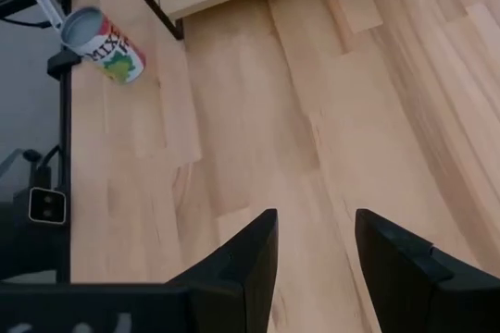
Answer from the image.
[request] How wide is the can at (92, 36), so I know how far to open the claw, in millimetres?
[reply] Close to 55 mm.
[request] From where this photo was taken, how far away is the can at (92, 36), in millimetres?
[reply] Close to 375 mm.
